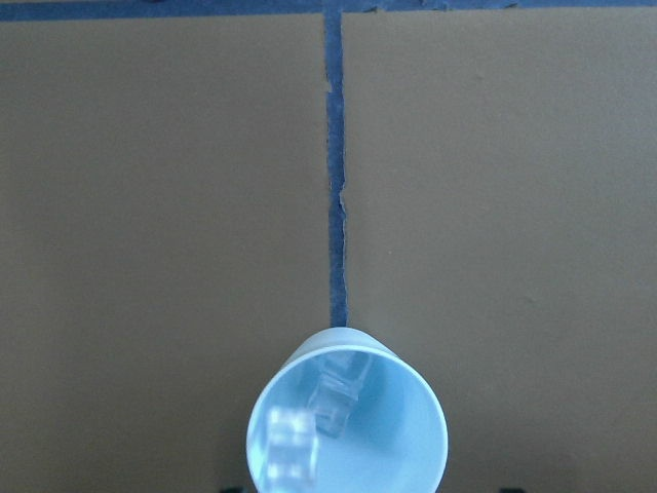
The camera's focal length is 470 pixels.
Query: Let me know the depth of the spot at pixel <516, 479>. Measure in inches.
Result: 10.5
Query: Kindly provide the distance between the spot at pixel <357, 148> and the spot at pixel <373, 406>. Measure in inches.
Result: 5.5
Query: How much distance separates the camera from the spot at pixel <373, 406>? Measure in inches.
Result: 10.1
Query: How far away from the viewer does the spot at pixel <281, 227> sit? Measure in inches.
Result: 10.2
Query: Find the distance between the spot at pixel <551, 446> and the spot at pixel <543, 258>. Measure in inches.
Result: 4.2
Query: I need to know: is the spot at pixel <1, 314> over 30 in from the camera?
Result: No
